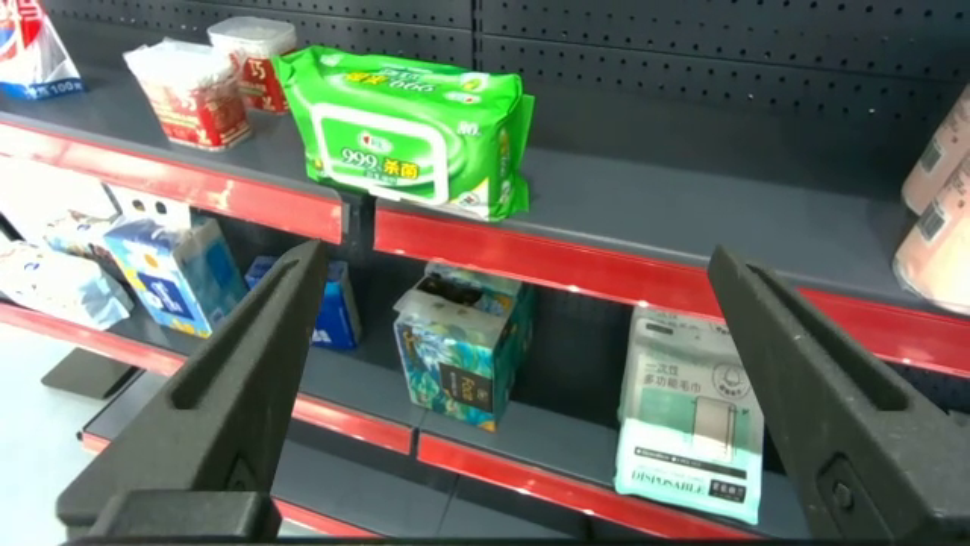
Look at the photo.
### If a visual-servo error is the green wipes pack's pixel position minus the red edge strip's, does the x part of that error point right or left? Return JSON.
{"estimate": "left"}

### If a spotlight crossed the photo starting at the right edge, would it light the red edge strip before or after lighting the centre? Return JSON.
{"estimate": "before"}

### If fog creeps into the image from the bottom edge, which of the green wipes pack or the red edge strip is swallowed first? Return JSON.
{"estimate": "the red edge strip"}

